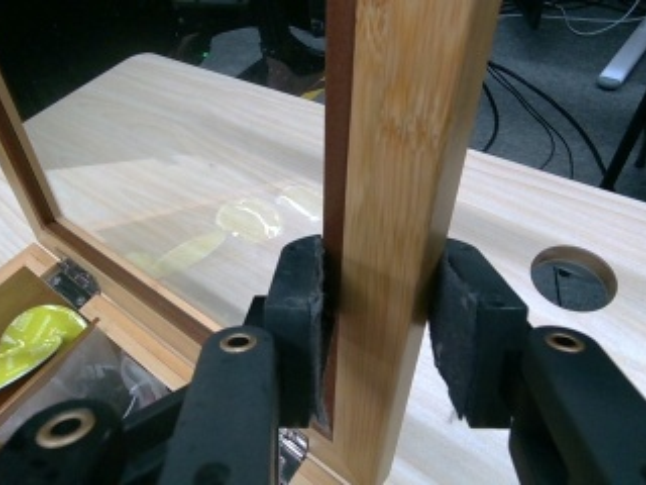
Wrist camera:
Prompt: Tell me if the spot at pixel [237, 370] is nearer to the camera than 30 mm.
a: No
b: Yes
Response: a

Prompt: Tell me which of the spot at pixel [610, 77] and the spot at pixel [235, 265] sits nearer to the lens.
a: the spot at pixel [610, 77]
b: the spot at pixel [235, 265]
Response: b

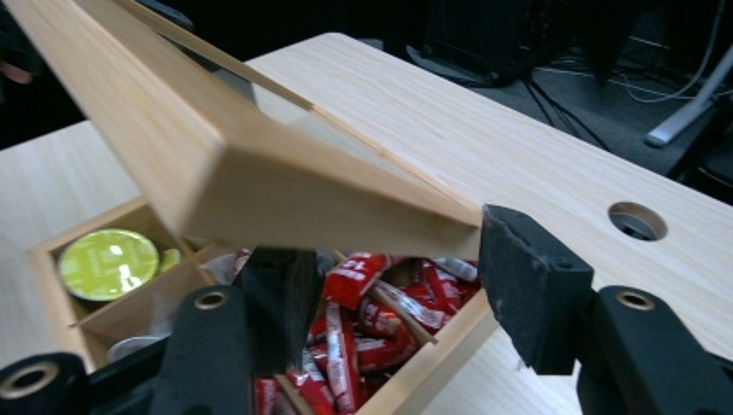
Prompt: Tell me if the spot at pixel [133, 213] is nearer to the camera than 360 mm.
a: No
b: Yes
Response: b

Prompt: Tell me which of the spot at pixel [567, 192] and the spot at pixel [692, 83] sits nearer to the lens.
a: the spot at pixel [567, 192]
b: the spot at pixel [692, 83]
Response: a

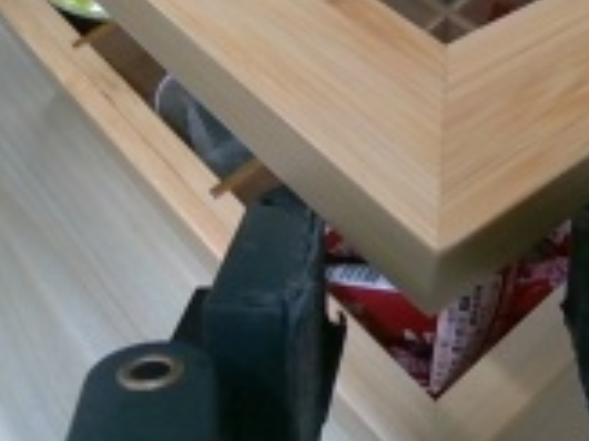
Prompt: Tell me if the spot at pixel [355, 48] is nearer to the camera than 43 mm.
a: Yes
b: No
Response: b

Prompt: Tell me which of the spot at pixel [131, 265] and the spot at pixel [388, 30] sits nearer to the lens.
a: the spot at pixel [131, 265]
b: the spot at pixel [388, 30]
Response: b

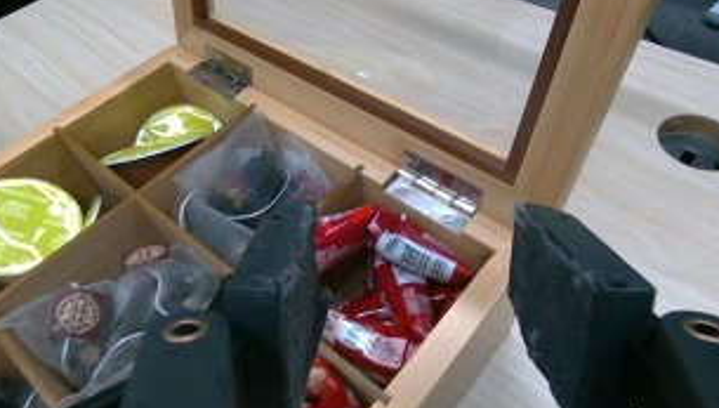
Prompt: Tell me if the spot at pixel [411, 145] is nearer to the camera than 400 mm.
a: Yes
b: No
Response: a

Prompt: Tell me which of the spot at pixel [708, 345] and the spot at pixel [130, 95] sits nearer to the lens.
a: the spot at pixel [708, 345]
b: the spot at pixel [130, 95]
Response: a

